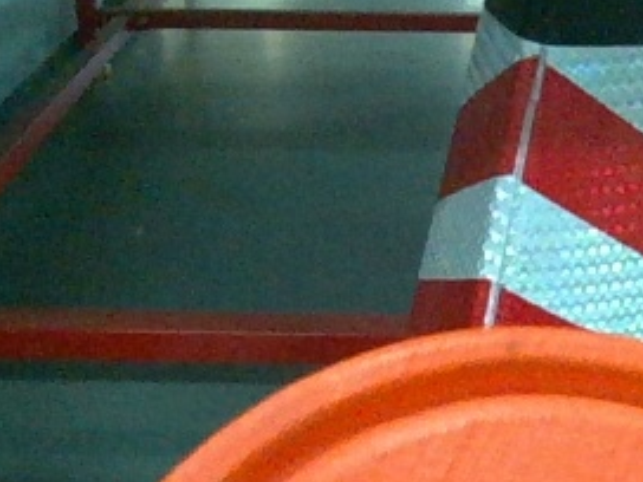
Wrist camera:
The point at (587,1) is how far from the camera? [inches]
20 in

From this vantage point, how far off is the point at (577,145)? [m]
0.54 m

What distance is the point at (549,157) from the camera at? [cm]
54 cm

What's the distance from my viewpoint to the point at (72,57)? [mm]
2110 mm

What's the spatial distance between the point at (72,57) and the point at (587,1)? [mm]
1754 mm

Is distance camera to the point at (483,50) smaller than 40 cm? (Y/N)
N

